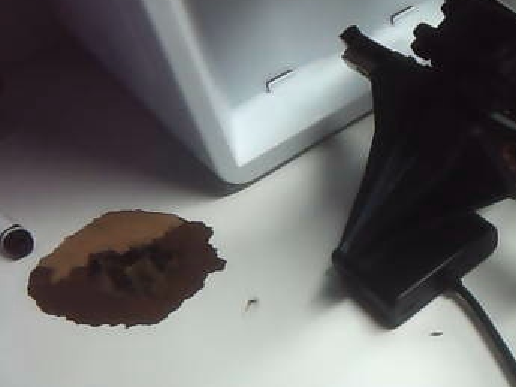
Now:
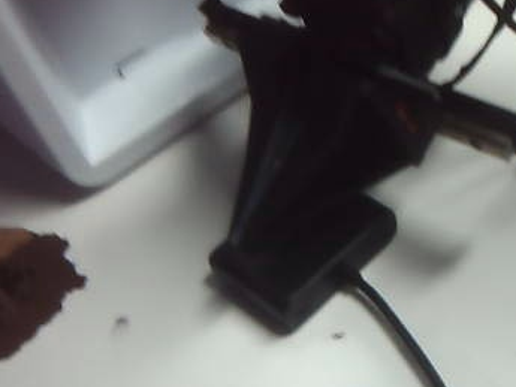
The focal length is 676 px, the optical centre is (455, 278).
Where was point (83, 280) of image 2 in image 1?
[223, 263]
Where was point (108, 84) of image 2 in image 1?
[258, 97]
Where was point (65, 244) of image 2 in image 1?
[209, 231]
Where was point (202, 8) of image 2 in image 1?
[344, 37]
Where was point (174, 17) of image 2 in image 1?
[319, 42]
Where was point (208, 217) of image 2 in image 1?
[331, 221]
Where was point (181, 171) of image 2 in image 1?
[313, 177]
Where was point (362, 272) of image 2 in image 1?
[463, 281]
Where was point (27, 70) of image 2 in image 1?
[199, 81]
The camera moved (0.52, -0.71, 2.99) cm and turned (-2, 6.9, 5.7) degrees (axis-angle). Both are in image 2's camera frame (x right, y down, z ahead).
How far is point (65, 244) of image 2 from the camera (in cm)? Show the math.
Same point in image 1: (209, 231)
Lens distortion: small
Corrected for the turn = (209, 231) rotated by (2, -6.9, -5.7) degrees = (106, 234)
Shift in x = 106 - 65 = 41 px
Pixels from centre = 106 - 455 = -349 px
Depth = (focal length · move right - pixels from centre · move ahead) / shift = (676 · 0.52 - (-349) · 2.99) / 41 = (351.52 - (-1043.51)) / 41 = 1395.03 / 41 = 34.0 cm
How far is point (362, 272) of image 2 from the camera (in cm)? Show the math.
Same point in image 1: (463, 281)
Lens distortion: small
Corrected for the turn = (463, 281) rotated by (2, -6.9, -5.7) degrees = (380, 261)
Shift in x = 380 - 362 = 18 px
Pixels from centre = 380 - 455 = -75 px
Depth = (focal length · move right - pixels from centre · move ahead) / shift = (676 · 0.52 - (-75) · 2.99) / 18 = (351.52 - (-224.25)) / 18 = 575.77 / 18 = 32.0 cm
